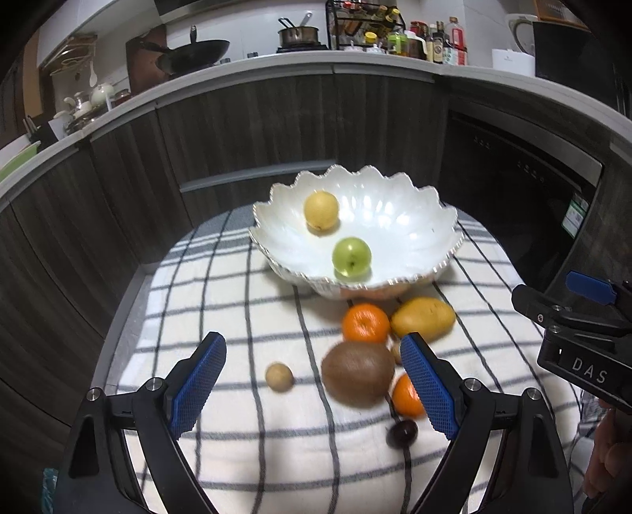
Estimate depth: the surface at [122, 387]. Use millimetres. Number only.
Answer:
197
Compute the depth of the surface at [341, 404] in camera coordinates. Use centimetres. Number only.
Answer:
19.6
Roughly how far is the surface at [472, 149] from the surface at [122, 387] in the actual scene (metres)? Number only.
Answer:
0.949
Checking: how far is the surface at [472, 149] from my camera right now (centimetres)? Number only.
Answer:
55.9
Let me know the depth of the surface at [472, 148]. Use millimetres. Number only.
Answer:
559
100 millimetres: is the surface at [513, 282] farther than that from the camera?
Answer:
Yes
